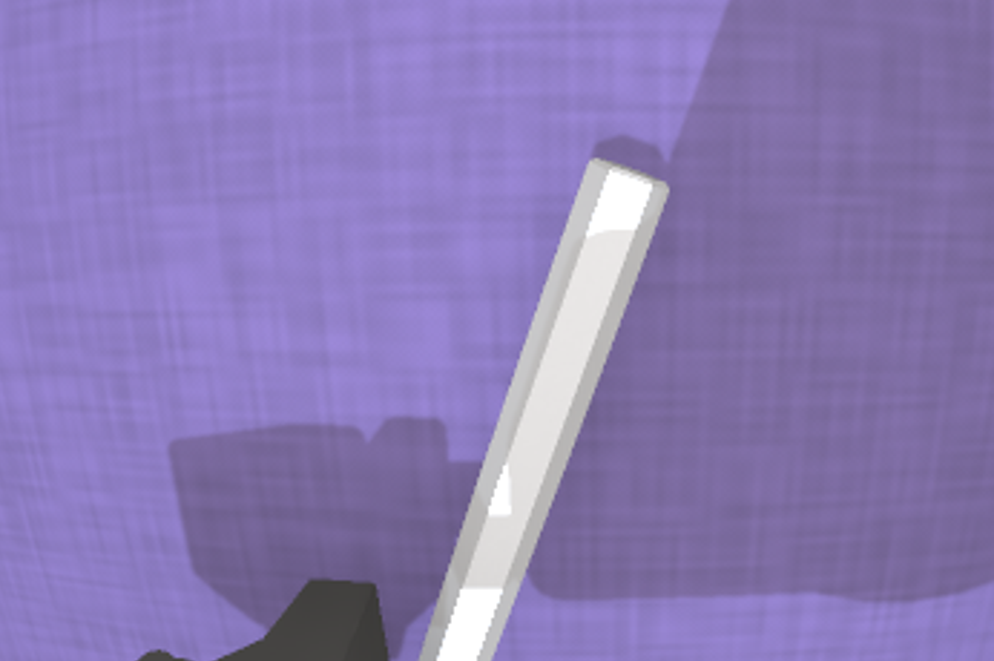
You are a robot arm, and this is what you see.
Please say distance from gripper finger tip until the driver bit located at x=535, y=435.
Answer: 0.045 m
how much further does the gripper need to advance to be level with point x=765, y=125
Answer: 0.008 m
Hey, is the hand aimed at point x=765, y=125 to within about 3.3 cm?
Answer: no
